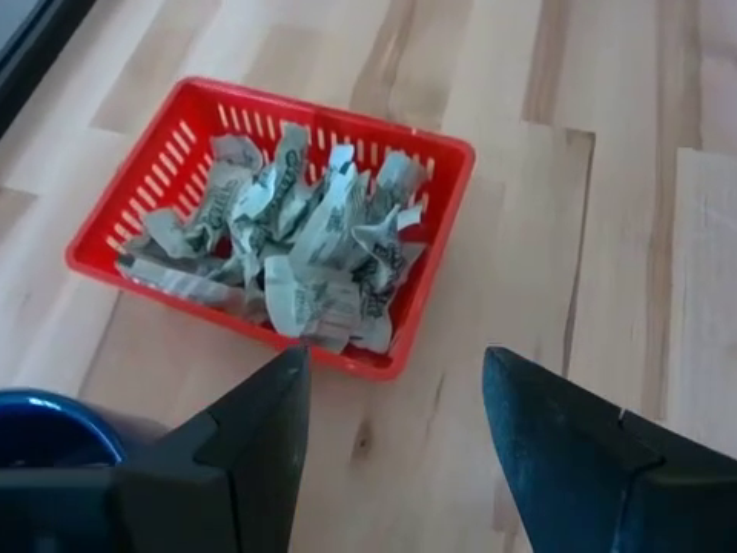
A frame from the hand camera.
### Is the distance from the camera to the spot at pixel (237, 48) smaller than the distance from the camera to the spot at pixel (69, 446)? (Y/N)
N

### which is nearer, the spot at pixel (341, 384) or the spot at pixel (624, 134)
the spot at pixel (341, 384)

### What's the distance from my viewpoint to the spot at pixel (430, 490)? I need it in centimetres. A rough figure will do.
about 21 cm

